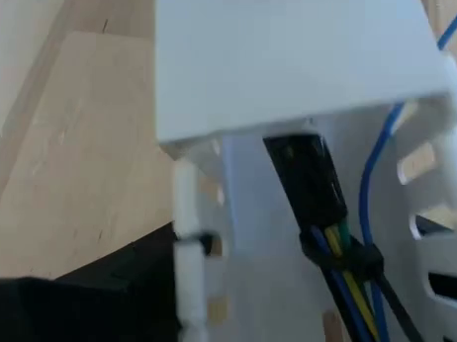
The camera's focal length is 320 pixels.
### Work out how much the end effector should move sideways and vertically to point at the cover strip @ <290, 55>.
0.6 centimetres left and 5.5 centimetres up.

### Depth reading at the cover strip @ <290, 55>?
6.6 centimetres.

